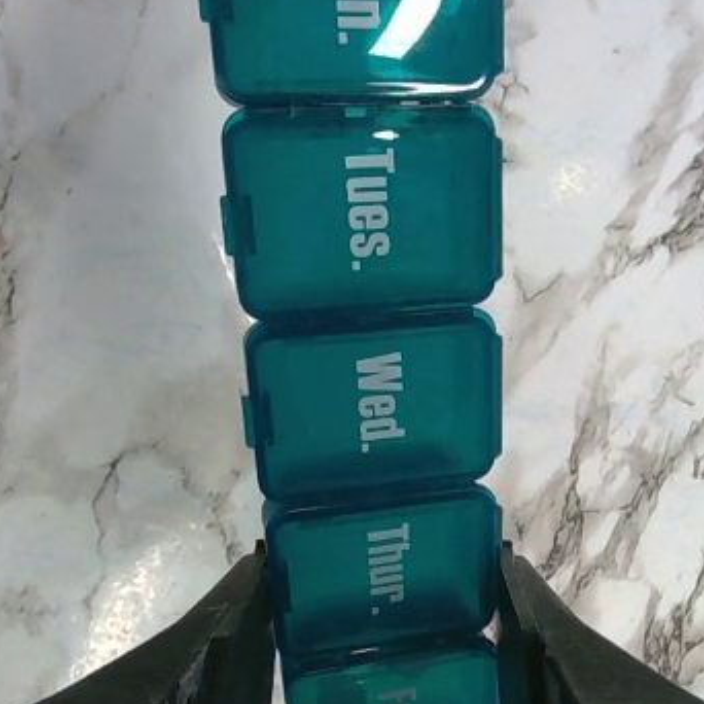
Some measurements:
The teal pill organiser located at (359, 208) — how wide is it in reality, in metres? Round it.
Close to 0.03 metres.
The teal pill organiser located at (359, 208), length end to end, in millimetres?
It comes to about 42 millimetres.
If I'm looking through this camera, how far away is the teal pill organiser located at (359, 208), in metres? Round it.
The teal pill organiser located at (359, 208) sits about 0.12 metres away.
